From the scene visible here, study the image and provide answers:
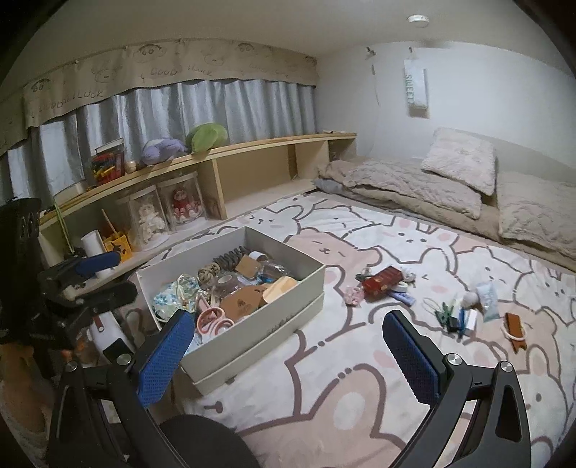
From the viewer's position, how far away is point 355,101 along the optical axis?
1204 mm

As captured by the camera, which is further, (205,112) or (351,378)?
(205,112)

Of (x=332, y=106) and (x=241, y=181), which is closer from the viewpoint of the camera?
(x=241, y=181)

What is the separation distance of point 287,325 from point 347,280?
0.228 metres

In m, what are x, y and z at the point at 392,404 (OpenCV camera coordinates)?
(0.155, 0.236, 0.248)

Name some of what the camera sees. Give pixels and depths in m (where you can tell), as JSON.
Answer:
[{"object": "pink hair tie", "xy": [355, 295]}, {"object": "red packet", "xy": [381, 283], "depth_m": 0.466}, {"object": "bunny-print bedspread", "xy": [360, 388], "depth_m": 0.288}, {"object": "clear pouch", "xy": [487, 296]}, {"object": "small white carton", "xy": [470, 318], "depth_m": 0.339}, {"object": "brown leather tag", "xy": [514, 329]}]

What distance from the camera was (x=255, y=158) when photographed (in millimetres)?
1154

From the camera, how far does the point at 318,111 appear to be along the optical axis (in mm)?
1429

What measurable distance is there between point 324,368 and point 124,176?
28.85 inches

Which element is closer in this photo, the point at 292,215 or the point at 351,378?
the point at 351,378

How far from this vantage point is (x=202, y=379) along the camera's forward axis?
28.0 cm

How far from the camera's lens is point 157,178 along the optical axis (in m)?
0.708

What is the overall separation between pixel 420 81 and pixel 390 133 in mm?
421

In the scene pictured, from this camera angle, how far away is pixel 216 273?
0.488 metres

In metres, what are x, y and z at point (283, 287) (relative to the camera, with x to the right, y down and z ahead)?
(-0.012, 0.071, 0.395)

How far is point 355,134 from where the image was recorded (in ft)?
4.317

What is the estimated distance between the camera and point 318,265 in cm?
43.0

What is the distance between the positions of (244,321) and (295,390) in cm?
14.1
